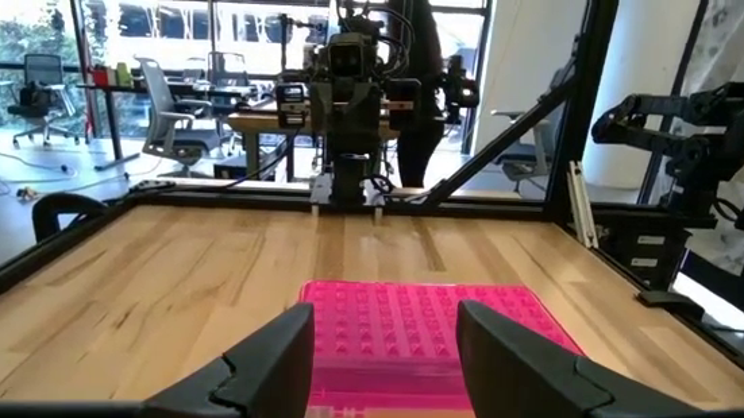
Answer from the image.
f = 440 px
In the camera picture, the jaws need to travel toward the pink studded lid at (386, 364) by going down.
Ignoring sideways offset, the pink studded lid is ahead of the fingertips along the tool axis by 14.3 centimeters.
